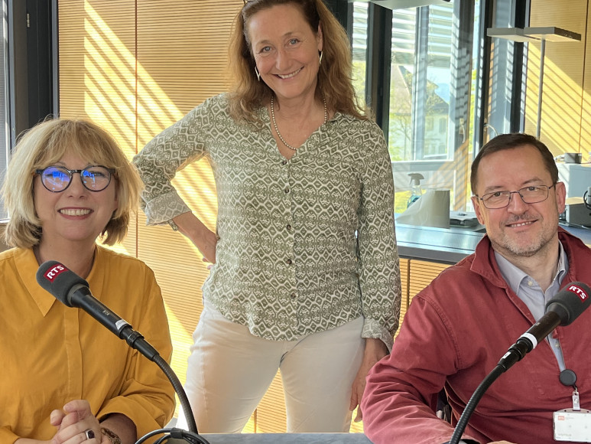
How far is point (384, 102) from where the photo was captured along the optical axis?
11.5 ft

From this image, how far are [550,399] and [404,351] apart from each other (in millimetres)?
327

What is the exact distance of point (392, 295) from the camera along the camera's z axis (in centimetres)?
200

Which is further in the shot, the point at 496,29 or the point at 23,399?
the point at 496,29

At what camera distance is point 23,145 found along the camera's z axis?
1576 mm

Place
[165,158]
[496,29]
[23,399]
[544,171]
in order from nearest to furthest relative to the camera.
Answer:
1. [23,399]
2. [544,171]
3. [165,158]
4. [496,29]

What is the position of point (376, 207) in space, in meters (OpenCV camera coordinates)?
(0.22, -0.04, 2.01)

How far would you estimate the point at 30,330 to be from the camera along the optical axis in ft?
4.88

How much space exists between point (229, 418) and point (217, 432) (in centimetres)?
5

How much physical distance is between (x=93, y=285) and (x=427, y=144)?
7.18 ft

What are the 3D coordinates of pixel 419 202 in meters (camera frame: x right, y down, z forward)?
(0.58, -0.09, 3.49)

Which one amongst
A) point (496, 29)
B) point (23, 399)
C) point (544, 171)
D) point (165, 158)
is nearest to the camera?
point (23, 399)

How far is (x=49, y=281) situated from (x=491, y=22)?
2.60 metres

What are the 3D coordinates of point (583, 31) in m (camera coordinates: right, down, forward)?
(1.27, -0.84, 3.27)

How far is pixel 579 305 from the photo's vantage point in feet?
3.87

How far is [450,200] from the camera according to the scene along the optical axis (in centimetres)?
343

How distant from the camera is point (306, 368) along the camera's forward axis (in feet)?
6.62

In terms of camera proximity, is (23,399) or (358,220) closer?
(23,399)

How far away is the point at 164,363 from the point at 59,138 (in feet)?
2.20

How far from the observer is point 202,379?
6.77 ft

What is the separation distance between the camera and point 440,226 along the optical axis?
341cm

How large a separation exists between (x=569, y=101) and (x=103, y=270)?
242 cm

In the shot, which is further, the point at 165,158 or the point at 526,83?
the point at 526,83
